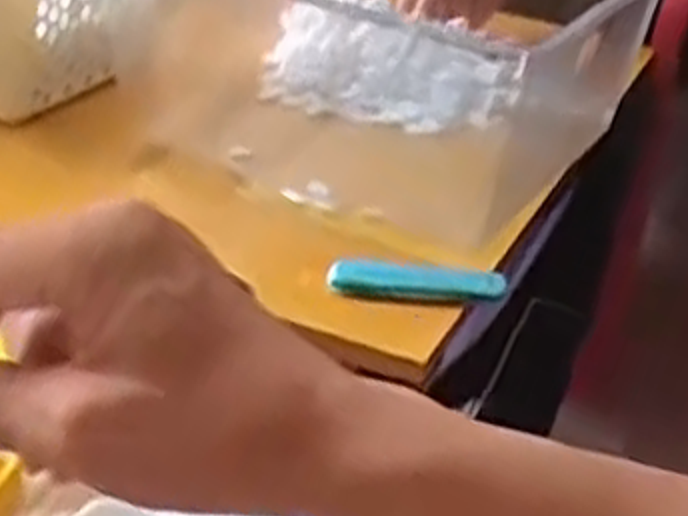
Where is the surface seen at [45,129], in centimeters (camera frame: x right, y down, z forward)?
(-20.0, -8.6, 86.6)

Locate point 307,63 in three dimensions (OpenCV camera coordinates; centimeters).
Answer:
(-2.8, -14.6, 96.7)

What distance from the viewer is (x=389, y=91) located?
95.8cm

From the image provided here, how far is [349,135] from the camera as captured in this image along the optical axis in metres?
0.934

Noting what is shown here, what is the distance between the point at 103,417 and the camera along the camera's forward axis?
32.6cm

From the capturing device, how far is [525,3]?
1.208 meters

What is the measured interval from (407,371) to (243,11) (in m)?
0.440

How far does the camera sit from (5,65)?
2.775 feet

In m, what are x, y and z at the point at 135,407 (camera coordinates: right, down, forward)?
(-0.053, 0.038, 0.326)

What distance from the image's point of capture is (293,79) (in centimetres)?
95.3

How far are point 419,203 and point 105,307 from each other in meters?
0.637

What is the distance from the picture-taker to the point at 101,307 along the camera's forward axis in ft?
1.098

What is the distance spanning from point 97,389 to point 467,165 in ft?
2.104

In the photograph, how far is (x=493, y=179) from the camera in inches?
37.25

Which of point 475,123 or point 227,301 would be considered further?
point 475,123

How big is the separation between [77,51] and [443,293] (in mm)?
316

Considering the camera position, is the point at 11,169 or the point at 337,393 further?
the point at 11,169

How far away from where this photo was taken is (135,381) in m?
0.327

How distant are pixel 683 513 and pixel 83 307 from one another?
0.171m
